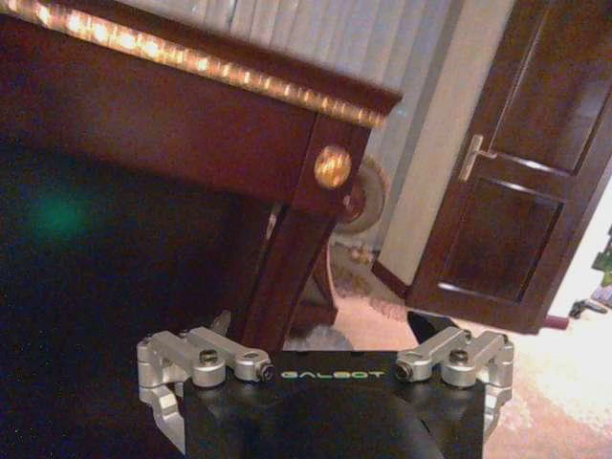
Of the spot at pixel (408, 66) and the spot at pixel (557, 268), the one farther from the camera is the spot at pixel (408, 66).
Of the spot at pixel (579, 109) and the spot at pixel (54, 115), the one farther from the camera is the spot at pixel (579, 109).
Of the spot at pixel (567, 256) and the spot at pixel (436, 59), the one farther from the camera is the spot at pixel (436, 59).
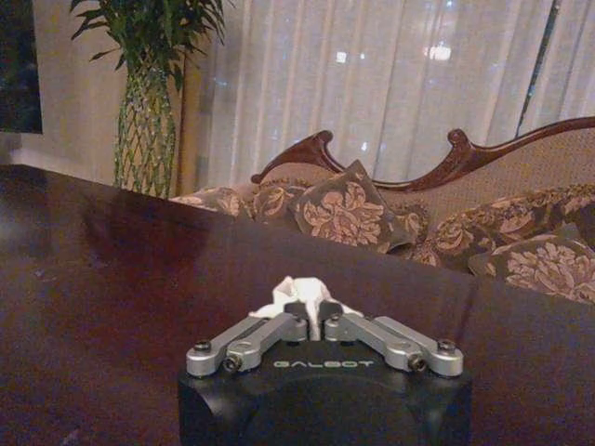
Of the spot at pixel (470, 325) and the spot at pixel (443, 190), the one farther from the camera is the spot at pixel (443, 190).
Of the spot at pixel (29, 159) and the spot at pixel (138, 37), the one farther from the camera is the spot at pixel (29, 159).
Of the spot at pixel (328, 267) and the spot at pixel (22, 332), the one farther from the camera is the spot at pixel (328, 267).
